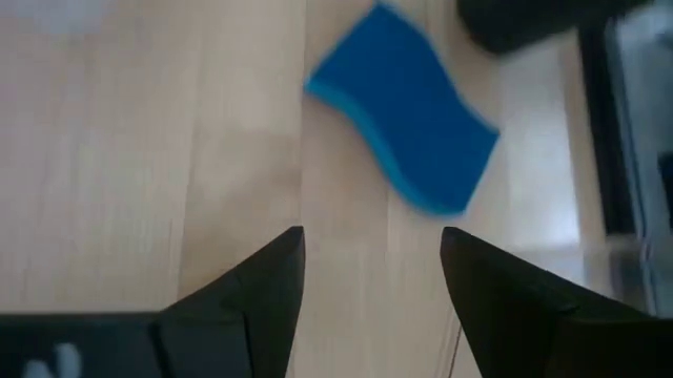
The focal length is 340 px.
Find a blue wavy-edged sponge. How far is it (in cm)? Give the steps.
Pixel: (380, 78)
Opposite edges: (343, 39), (475, 185)
Span in pixels = √((475 − 343)² + (185 − 39)²) = 197 px
True span ≈ 11.1 cm
Distance from the camera = focal length × true span / span in pixels = 340 × 11.1 / 197 = 19.2 cm
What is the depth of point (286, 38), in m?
0.171
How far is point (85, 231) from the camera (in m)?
0.121
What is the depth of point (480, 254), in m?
0.082
